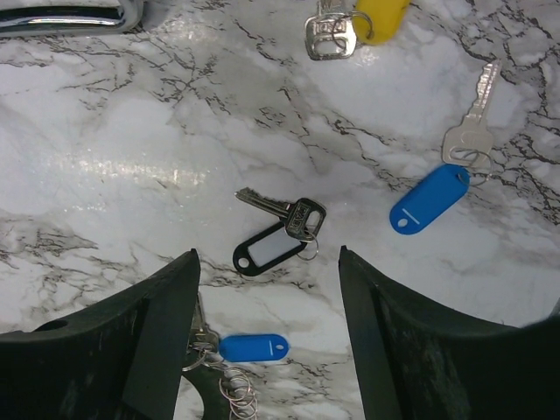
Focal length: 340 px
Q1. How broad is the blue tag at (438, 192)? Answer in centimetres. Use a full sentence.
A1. The breadth of the blue tag at (438, 192) is about 2.2 centimetres.

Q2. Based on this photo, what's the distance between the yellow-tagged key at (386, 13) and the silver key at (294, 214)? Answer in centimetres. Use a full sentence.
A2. The silver key at (294, 214) lies at a distance from the yellow-tagged key at (386, 13) of about 10.9 centimetres.

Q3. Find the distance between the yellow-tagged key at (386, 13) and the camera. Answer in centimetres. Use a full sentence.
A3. By my estimate, the yellow-tagged key at (386, 13) is 15.5 centimetres from the camera.

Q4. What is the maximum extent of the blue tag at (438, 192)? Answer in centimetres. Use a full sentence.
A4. At full length, the blue tag at (438, 192) measures close to 4.9 centimetres.

